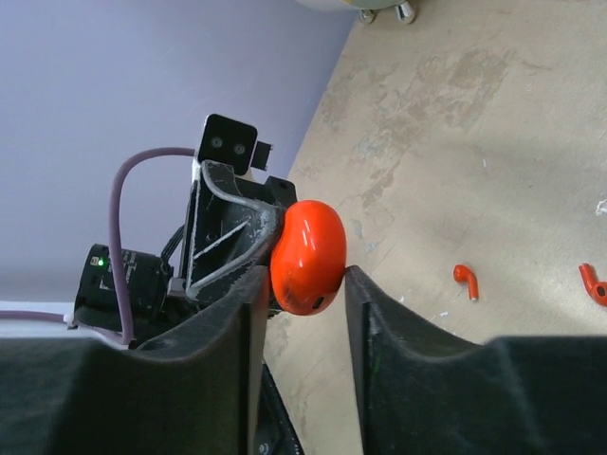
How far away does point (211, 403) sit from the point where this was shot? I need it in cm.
It's about 6.3 centimetres away.
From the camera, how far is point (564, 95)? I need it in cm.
I'd estimate 28.9 centimetres.
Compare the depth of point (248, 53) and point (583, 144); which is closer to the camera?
Point (583, 144) is nearer the lens.
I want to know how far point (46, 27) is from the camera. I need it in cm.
Approximately 54.3 centimetres.
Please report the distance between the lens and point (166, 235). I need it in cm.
71.9 centimetres.
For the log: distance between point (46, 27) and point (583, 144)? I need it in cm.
It's about 69.0 centimetres.
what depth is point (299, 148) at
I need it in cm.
Maybe 74.8 centimetres.
